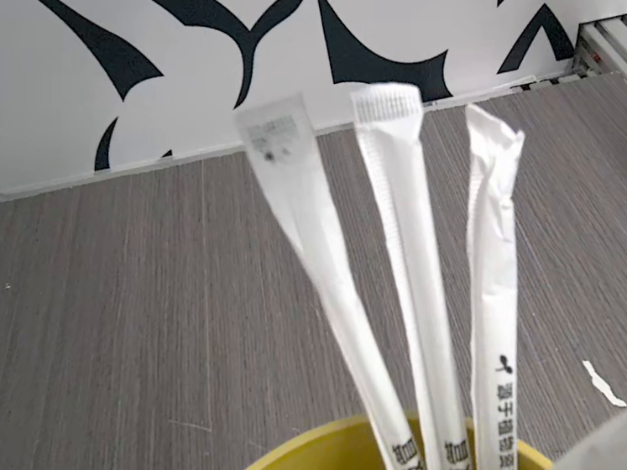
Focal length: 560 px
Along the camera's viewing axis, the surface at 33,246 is 484mm out.
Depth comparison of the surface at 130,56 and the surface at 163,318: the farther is the surface at 130,56.
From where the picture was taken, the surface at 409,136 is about 119mm away.
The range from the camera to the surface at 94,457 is 342mm.
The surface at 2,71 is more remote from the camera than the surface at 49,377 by 143mm.
